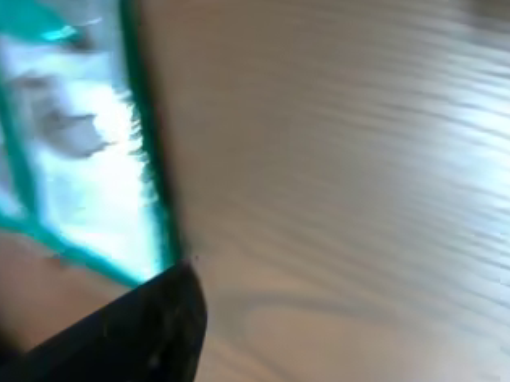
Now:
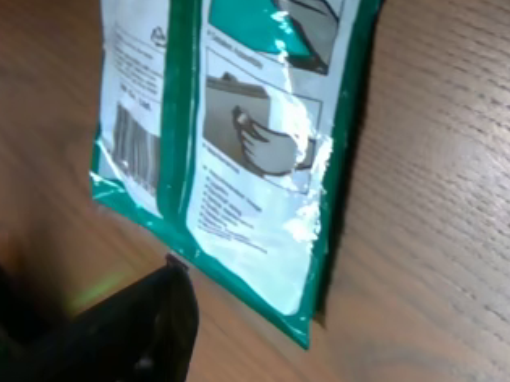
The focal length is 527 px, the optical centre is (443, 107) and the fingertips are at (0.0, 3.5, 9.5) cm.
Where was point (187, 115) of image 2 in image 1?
[10, 121]
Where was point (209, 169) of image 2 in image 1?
[46, 164]
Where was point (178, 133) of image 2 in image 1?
[8, 138]
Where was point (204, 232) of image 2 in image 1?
[67, 225]
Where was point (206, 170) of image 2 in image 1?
[44, 166]
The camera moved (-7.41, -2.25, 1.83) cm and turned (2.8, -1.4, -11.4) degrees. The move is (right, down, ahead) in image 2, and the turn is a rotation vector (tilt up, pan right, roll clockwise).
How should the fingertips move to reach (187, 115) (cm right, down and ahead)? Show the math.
Same point in image 1: (10, 121)
Lens distortion: small
Corrected for the turn = (10, 121) rotated by (-2.8, 1.4, 11.4) degrees = (35, 63)
Shift in x = 35 - 187 = -152 px
Pixels from centre = 35 - 443 = -408 px
Depth = (focal length * move right - pixels from centre * move ahead) / shift = (527 * (-7.41) - (-408) * 1.83) / (-152) = (-3905.07 - (-746.64)) / (-152) = -3158.43 / (-152) = 20.8 cm
Right of the camera = (x - centre x) * depth / focal length = (187 - 443) * 20.8 / 527 = -10.1 cm
Down from the camera = (y - centre y) * depth / focal length = (115 - 107) * 20.8 / 527 = 0.3 cm
Offset = (right, down, depth) - fingertips = (-10.1, 0.3, 20.8) - (0.0, 3.5, 9.5) = (-10.1, -3.2, 11.3) cm
Between the fingers? no
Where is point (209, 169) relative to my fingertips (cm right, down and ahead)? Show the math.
Same point in image 1: (46, 164)
Lens distortion: small
Corrected for the turn = (46, 164) rotated by (-2.8, 1.4, 11.4) degrees = (59, 111)
Shift in x = 59 - 209 = -150 px
Pixels from centre = 59 - 443 = -384 px
Depth = (focal length * move right - pixels from centre * move ahead) / shift = (527 * (-7.41) - (-384) * 1.83) / (-150) = (-3905.07 - (-702.72)) / (-150) = -3202.35 / (-150) = 21.3 cm
Right of the camera = (x - centre x) * depth / focal length = (209 - 443) * 21.3 / 527 = -9.5 cm
Down from the camera = (y - centre y) * depth / focal length = (169 - 107) * 21.3 / 527 = 2.5 cm
Offset = (right, down, depth) - fingertips = (-9.5, 2.5, 21.3) - (0.0, 3.5, 9.5) = (-9.5, -1.0, 11.8) cm
Between the fingers? no
